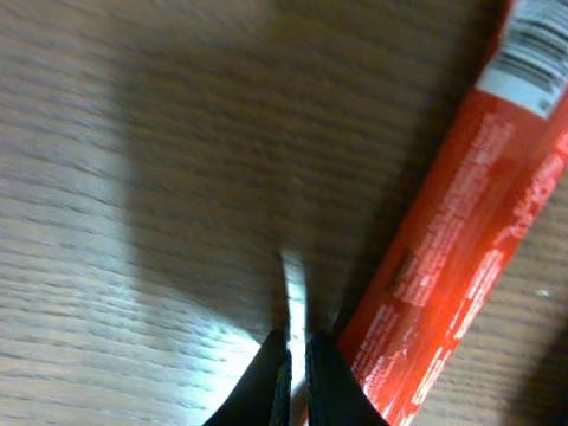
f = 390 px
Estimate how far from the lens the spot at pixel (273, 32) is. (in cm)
Around 7.2 cm.
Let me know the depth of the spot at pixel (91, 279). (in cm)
8.9 cm or so.
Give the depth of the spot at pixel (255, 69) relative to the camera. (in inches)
Depth: 2.9 in.
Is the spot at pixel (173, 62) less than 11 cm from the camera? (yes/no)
Yes.
